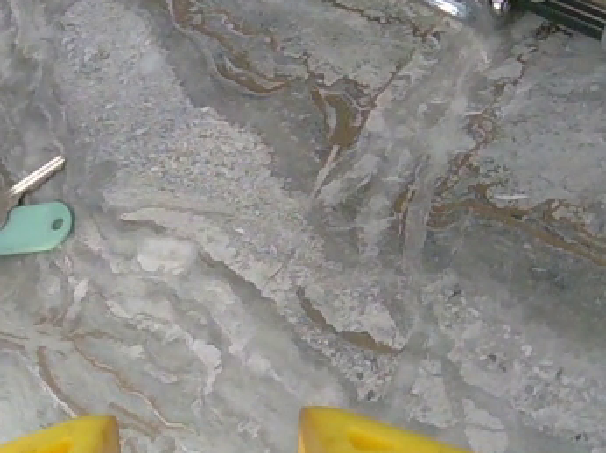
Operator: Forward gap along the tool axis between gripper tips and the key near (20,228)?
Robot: ~188 millimeters
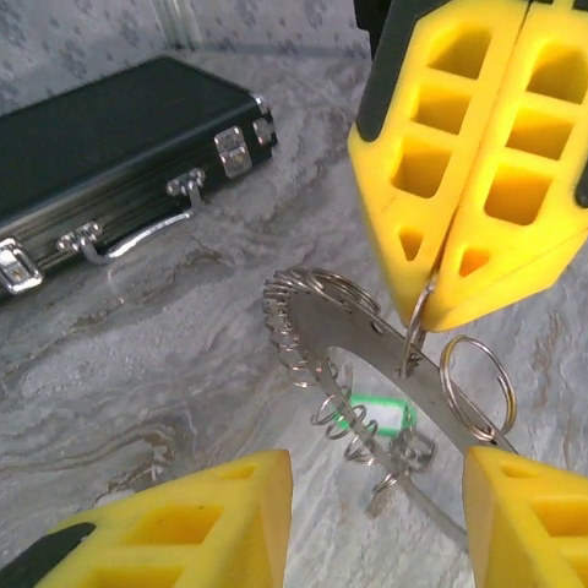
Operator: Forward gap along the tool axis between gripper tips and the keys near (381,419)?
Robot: ~153 millimeters
